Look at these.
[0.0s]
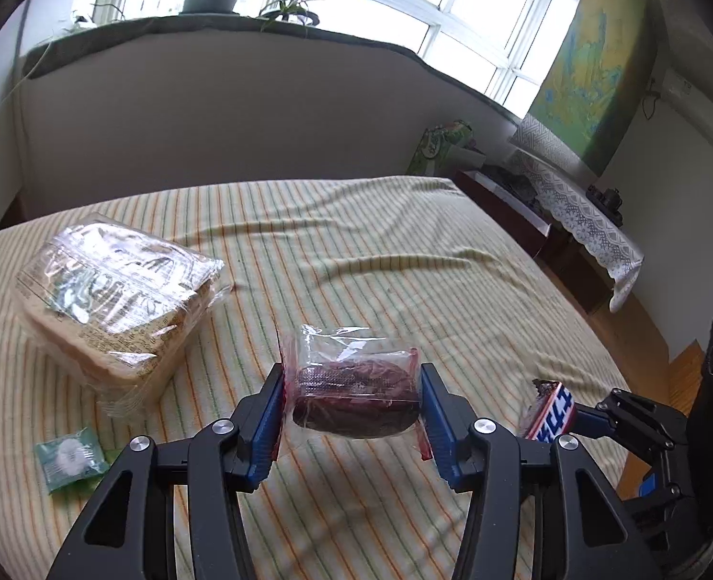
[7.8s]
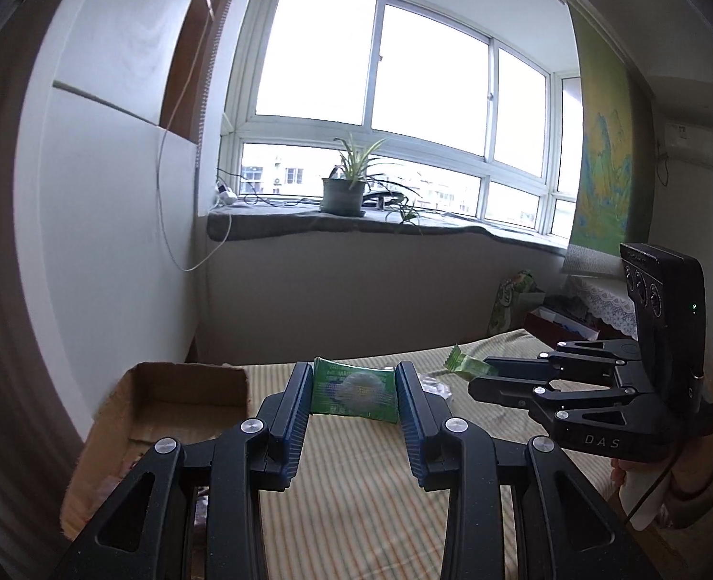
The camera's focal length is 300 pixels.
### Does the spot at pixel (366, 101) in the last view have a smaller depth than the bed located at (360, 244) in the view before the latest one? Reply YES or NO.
NO

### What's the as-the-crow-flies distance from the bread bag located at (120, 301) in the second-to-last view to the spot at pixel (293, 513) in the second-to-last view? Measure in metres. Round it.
0.12 meters

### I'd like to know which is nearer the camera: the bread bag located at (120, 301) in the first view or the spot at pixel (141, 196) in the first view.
the bread bag located at (120, 301) in the first view

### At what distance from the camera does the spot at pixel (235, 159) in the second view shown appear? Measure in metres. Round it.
1.30 meters

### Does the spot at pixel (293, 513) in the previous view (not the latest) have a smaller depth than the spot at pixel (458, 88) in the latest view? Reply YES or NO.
YES

